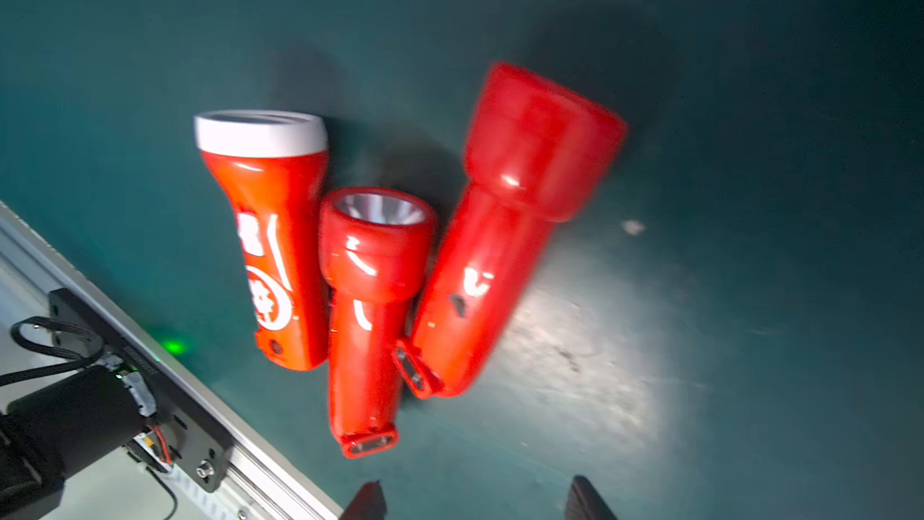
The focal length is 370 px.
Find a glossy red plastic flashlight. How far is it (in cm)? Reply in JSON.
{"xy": [544, 137], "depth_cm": 10.7}
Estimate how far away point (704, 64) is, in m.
0.12
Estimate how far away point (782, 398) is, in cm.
14.4
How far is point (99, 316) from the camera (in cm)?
30.1
